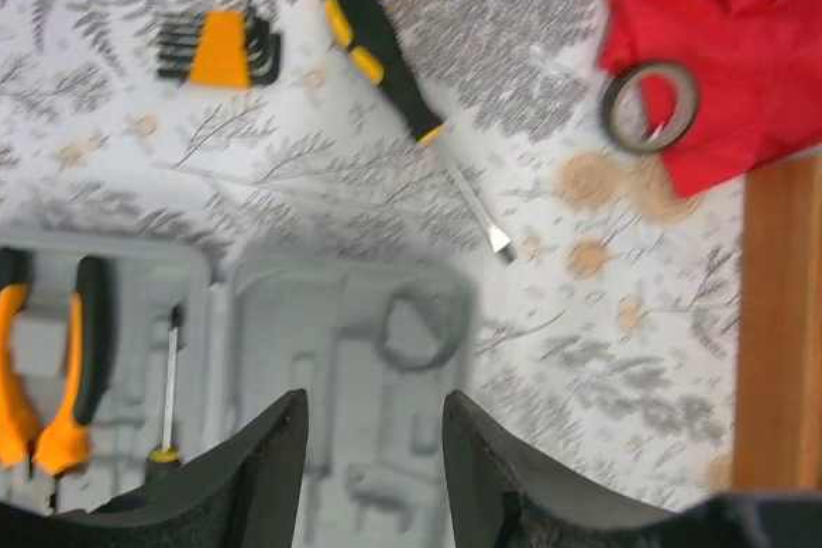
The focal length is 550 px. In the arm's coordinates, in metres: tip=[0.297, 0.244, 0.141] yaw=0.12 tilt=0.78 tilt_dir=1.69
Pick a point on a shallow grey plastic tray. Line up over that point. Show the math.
Shallow grey plastic tray: pixel (372, 337)
Spot straight below the gripper: (378, 349)
Gap right in the image ≈ -0.002 m
Gap up in the image ≈ 0.005 m
Image right, in the arm's axes = (cos(yaw), sin(yaw)) = (cos(0.12), sin(0.12)) = (0.993, 0.120)
Image up, in the arm's axes = (-sin(yaw), cos(yaw)) = (-0.120, 0.993)
Move = gap right × image right + gap up × image up = -0.002 × (0.993, 0.120) + 0.005 × (-0.120, 0.993) = (-0.003, 0.005) m
Goal = tip + move = (0.297, 0.244) + (-0.003, 0.005) = (0.294, 0.249) m
Length of the move = √((-0.003)² + 0.005²) = 0.006 m
Lined up already (within 0.02 m)? 0.006 < 0.02, so yes
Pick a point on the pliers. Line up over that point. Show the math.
Pliers: pixel (14, 440)
Spot straight below the gripper: (378, 349)
Gap right in the image ≈ -0.177 m
Gap up in the image ≈ -0.043 m
Image right, in the arm's axes = (cos(yaw), sin(yaw)) = (cos(0.12), sin(0.12)) = (0.993, 0.120)
Image up, in the arm's axes = (-sin(yaw), cos(yaw)) = (-0.120, 0.993)
Move = gap right × image right + gap up × image up = -0.177 × (0.993, 0.120) + (-0.043) × (-0.120, 0.993) = (-0.171, -0.064) m
Goal = tip + move = (0.297, 0.244) + (-0.171, -0.064) = (0.126, 0.180) m
Length of the move = √((-0.171)² + (-0.064)²) = 0.183 m
Lined up already (within 0.02 m)? 0.183 ≥ 0.02, so no
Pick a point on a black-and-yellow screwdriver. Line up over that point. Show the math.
Black-and-yellow screwdriver: pixel (360, 23)
Spot straight below the gripper: (378, 349)
Gap right in the image ≈ -0.007 m
Gap up in the image ≈ 0.150 m
Image right, in the arm's axes = (cos(yaw), sin(yaw)) = (cos(0.12), sin(0.12)) = (0.993, 0.120)
Image up, in the arm's axes = (-sin(yaw), cos(yaw)) = (-0.120, 0.993)
Move = gap right × image right + gap up × image up = -0.007 × (0.993, 0.120) + 0.150 × (-0.120, 0.993) = (-0.025, 0.148) m
Goal = tip + move = (0.297, 0.244) + (-0.025, 0.148) = (0.272, 0.392) m
Length of the move = √((-0.025)² + 0.148²) = 0.150 m
Lined up already (within 0.02 m)? 0.150 ≥ 0.02, so no
